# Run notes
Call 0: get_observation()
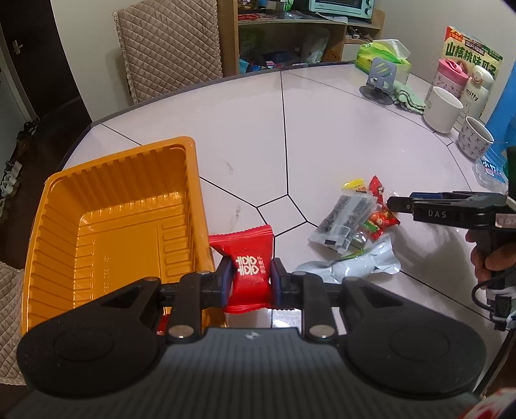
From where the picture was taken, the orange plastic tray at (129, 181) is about 11 in away.
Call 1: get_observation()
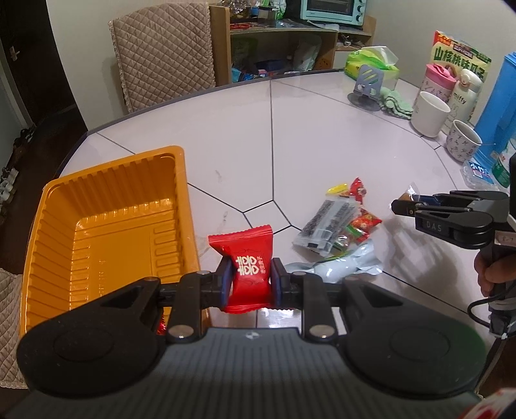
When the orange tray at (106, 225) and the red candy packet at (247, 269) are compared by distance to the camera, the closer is the red candy packet.
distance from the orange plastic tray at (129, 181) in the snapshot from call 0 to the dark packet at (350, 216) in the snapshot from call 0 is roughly 10 in
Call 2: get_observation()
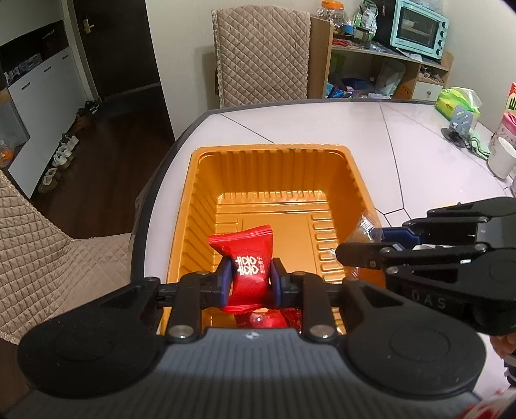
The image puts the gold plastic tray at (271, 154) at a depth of 12 in.
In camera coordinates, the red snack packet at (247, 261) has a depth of 6 in.
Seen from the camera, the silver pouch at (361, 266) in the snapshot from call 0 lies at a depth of 9 in.
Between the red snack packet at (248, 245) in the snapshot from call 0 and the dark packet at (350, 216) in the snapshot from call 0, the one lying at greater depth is the dark packet.
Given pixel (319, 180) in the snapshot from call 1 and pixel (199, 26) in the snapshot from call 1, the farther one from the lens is pixel (199, 26) in the snapshot from call 1.
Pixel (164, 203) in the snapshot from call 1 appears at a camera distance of 12 in.
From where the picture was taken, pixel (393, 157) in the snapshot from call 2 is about 16 in away.
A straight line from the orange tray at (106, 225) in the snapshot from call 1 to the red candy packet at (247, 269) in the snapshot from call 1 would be 10 in long.
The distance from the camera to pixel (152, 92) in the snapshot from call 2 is 91 in.
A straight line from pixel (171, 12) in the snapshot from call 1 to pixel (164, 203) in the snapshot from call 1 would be 36 in long.
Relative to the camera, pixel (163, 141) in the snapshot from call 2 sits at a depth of 66 in.
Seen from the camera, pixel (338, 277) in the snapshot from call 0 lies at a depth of 9 in.
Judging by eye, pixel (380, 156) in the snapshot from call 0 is 14 in from the camera.
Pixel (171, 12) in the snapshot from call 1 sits 28 in from the camera.
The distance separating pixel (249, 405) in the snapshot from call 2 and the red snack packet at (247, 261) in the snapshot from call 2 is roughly 4 in.
